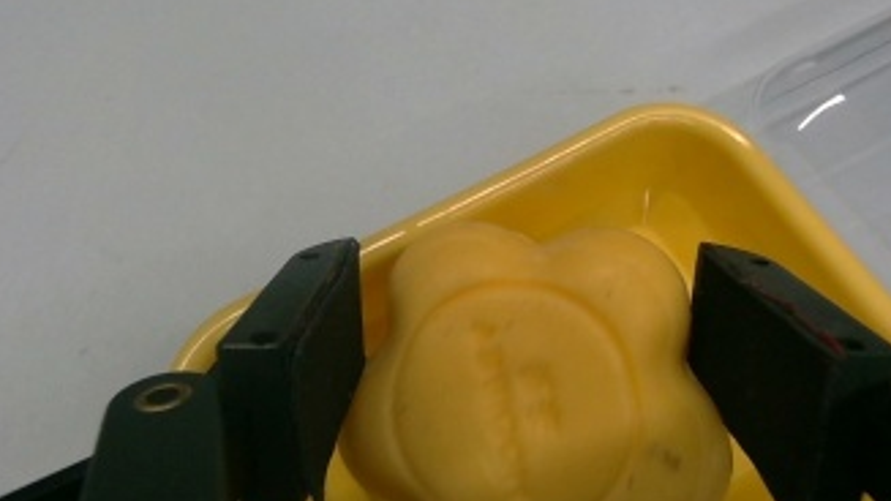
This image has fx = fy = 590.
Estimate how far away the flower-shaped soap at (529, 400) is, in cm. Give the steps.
Actual size ≈ 4.8 cm
Endpoints: (355, 400), (707, 400)
Size in the image = 707 - 355 = 352 px
Distance from the camera = focal length * actual size / size in the image = 590 * 4.8 / 352 = 8.0 cm
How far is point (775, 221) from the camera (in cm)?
11.9
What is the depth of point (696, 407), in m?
0.080
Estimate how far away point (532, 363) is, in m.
0.078
